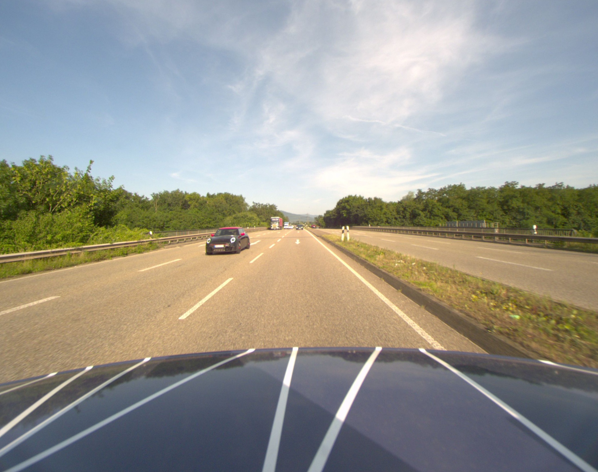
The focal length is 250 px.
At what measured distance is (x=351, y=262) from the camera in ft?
32.5

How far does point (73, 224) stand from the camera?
41.8 feet

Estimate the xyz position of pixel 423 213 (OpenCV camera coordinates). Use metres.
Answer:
(36.55, -6.82, 72.66)

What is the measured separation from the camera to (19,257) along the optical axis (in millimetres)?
8740

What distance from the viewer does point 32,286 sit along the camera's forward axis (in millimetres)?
7417

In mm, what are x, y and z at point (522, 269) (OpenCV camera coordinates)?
(7253, 1077, 8145)

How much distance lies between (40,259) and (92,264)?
1.81 m

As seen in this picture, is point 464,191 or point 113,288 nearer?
point 113,288

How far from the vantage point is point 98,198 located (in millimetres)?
17267

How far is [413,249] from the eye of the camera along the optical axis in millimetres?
13790

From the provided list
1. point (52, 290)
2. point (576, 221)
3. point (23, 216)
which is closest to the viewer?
point (52, 290)

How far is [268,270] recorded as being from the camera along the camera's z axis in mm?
8717

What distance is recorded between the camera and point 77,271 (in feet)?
32.2

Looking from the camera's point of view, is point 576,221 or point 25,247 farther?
point 576,221

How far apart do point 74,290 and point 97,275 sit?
2223 mm

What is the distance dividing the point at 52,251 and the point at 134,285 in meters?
5.96

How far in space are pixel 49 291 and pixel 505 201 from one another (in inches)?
3740

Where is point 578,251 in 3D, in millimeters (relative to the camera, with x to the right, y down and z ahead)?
(15144, 828, 13599)

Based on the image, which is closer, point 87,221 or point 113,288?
point 113,288

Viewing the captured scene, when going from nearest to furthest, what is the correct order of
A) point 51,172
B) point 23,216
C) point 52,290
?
1. point 52,290
2. point 23,216
3. point 51,172

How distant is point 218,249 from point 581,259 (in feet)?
54.8

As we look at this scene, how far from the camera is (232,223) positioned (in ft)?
249

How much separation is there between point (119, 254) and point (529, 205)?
9287cm
